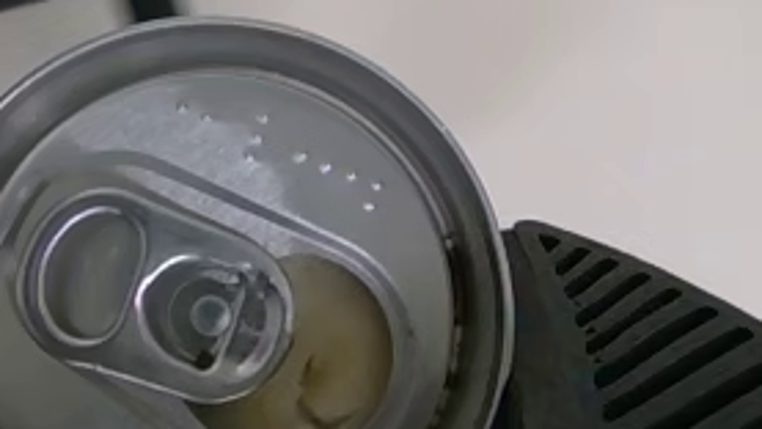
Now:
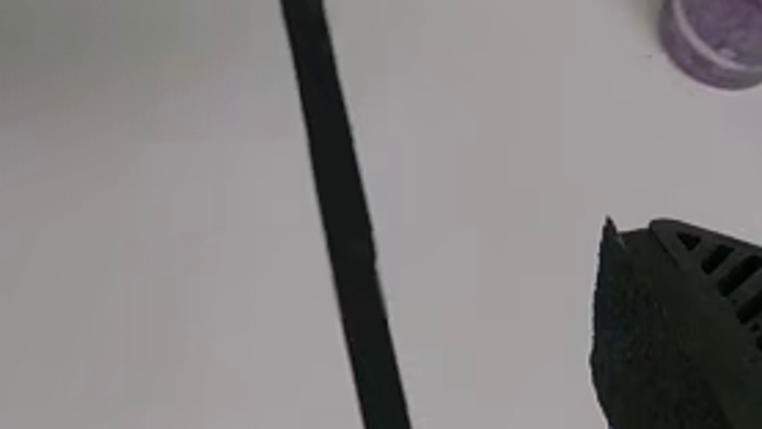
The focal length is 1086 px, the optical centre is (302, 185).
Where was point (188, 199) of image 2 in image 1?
hidden
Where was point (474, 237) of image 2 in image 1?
hidden
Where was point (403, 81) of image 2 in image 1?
hidden
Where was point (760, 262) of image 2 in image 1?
on the gripper
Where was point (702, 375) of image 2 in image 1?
on the gripper
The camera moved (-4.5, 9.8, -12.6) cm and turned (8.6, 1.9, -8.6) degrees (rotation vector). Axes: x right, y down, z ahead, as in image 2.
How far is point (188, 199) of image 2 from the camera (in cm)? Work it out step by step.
Same point in image 1: hidden, so can't triangulate
Estimated depth ≈ 42.8 cm
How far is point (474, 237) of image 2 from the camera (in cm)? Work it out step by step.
Same point in image 1: hidden, so can't triangulate
Estimated depth ≈ 43.0 cm
